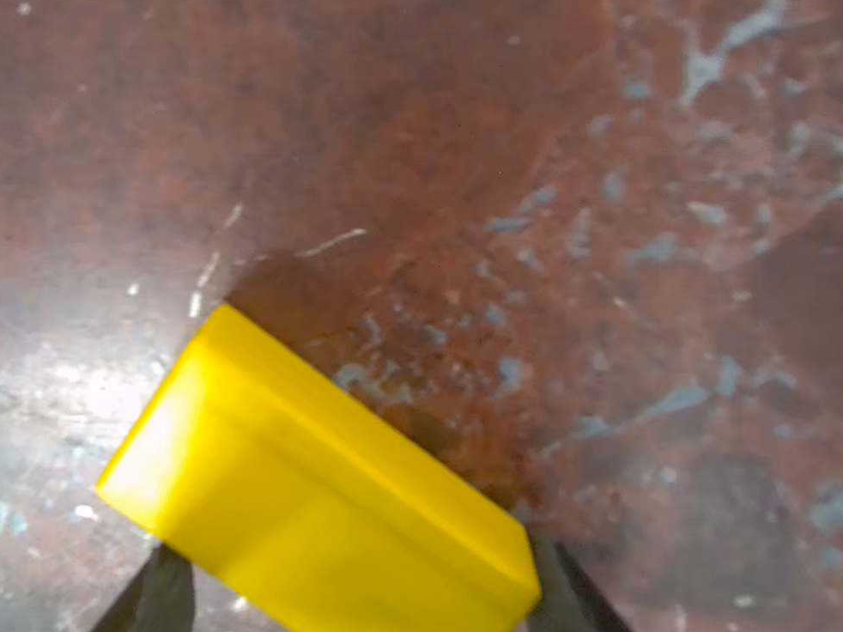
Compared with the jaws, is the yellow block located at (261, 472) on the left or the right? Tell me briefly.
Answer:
Confirmed: left.
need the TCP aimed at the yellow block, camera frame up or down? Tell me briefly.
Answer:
In the picture, up.
